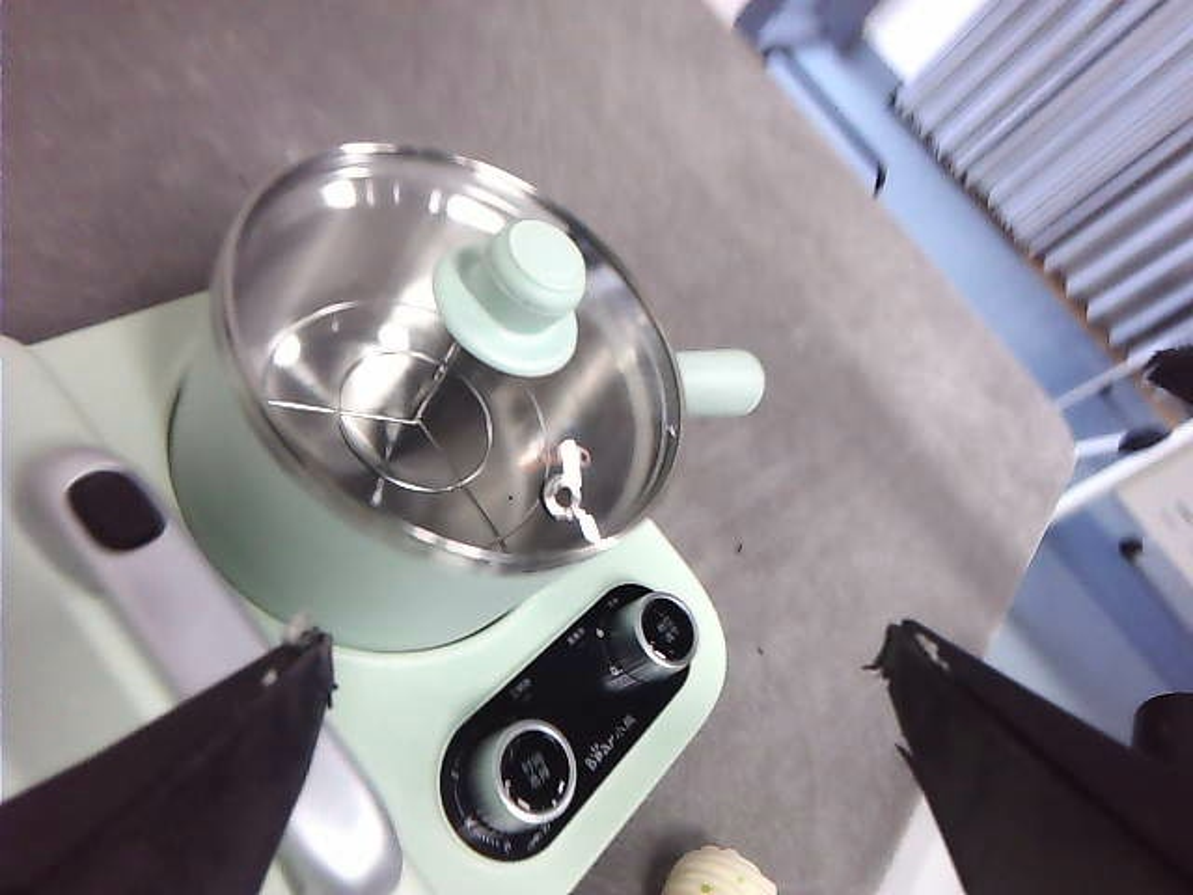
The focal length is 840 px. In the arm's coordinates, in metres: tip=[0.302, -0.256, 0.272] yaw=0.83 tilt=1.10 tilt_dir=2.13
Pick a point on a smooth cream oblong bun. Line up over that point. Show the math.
Smooth cream oblong bun: at (718, 867)
Where the gripper would land: (375, 848)
Offset right in the picture: about 0.174 m
Offset up in the picture: about 0.034 m (as if seen from straight overhead; perspective puts the point's pixel below the landing spot)
Picture right, in the arm's axes = (cos(yaw), sin(yaw)) = (cos(0.83), sin(0.83)) = (0.675, 0.738)
Picture up, in the arm's axes = (-sin(yaw), cos(yaw)) = (-0.738, 0.675)
Move = offset right * picture right + offset up * picture up = 0.174 * (0.675, 0.738) + 0.034 * (-0.738, 0.675) = (0.092, 0.151) m
Target = tip + move = (0.302, -0.256) + (0.092, 0.151) = (0.394, -0.105) m
Distance to move = sqrt(0.092^2 + 0.151^2) = 0.177 m
Already lined up (within 0.02 m)? 0.177 >= 0.02, so no
